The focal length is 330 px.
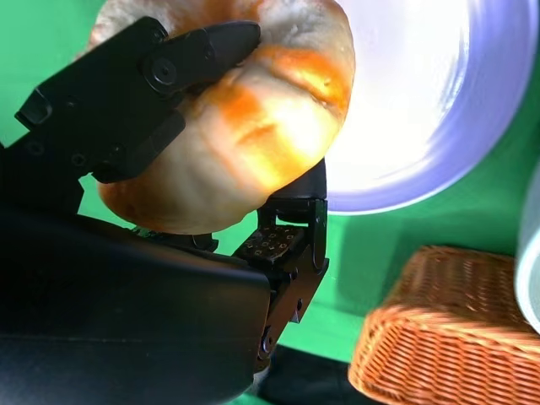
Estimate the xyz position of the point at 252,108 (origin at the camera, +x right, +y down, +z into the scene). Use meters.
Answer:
(-0.006, -0.025, 0.087)

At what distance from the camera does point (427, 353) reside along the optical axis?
0.31 m

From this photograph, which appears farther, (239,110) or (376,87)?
(376,87)

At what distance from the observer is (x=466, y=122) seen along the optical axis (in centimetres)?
18.3

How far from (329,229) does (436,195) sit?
9.2 centimetres

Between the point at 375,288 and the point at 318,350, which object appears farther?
the point at 318,350

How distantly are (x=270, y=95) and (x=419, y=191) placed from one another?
15.7 cm

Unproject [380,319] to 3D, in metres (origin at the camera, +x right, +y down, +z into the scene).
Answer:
(0.076, 0.084, 0.232)

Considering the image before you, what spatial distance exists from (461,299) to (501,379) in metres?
0.16

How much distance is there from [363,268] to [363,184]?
105 mm

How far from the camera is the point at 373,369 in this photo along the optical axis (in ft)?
0.98

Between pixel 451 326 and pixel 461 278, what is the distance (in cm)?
4.6

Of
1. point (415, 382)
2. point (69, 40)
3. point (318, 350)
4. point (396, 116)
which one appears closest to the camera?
point (396, 116)

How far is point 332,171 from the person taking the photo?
0.772 ft

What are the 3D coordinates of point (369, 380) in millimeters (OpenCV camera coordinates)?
(90, 169, 305)

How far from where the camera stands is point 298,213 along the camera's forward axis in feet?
0.40

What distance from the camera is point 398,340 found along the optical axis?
0.32 m

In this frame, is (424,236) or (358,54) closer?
(358,54)

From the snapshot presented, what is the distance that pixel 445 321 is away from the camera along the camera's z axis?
197 millimetres

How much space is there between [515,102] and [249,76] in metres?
0.16

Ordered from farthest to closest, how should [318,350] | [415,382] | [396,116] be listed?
[318,350] > [415,382] > [396,116]

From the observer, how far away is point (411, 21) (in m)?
0.16

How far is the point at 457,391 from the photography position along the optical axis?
0.983ft
